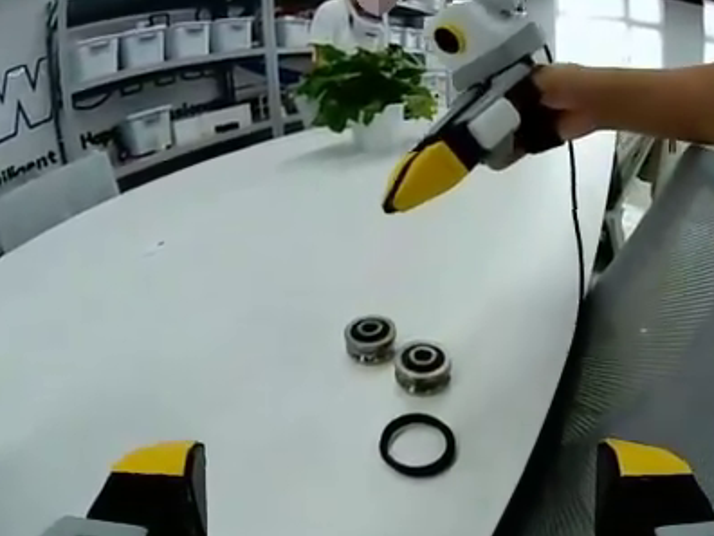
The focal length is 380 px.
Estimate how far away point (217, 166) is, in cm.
99.6
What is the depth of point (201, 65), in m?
1.995
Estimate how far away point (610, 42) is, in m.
4.263
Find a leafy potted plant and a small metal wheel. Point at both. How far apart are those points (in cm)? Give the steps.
Leafy potted plant: pixel (365, 91), depth ≈ 87.9 cm
Small metal wheel: pixel (370, 338), depth ≈ 29.3 cm
Gap in the image plane ≈ 51.9 cm
Depth gap = 87.9 - 29.3 = 58.6 cm
Distance = √(gap in the image plane² + depth gap²) = √(51.9² + 58.6²) = 78.3 cm
